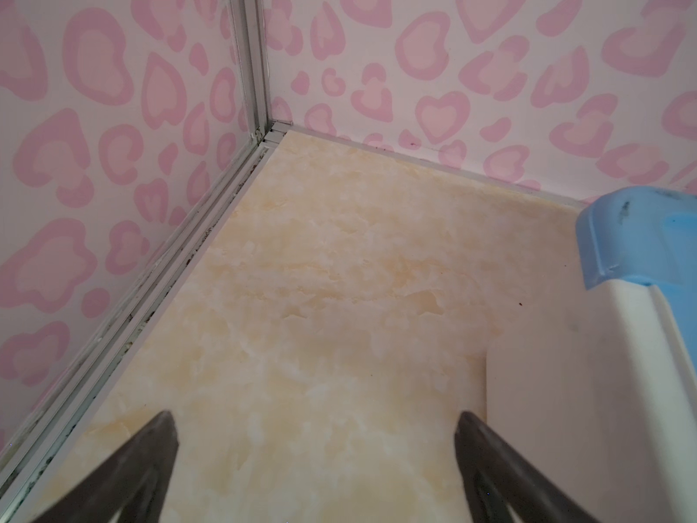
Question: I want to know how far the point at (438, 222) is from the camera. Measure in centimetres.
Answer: ~40.9 centimeters

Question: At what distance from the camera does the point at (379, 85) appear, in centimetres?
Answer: ~43.8 centimeters

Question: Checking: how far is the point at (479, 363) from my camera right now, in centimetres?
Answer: ~30.9 centimeters

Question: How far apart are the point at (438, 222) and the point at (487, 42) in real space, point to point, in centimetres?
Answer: ~20.5 centimeters

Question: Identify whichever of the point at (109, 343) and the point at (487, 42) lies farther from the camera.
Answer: The point at (487, 42)

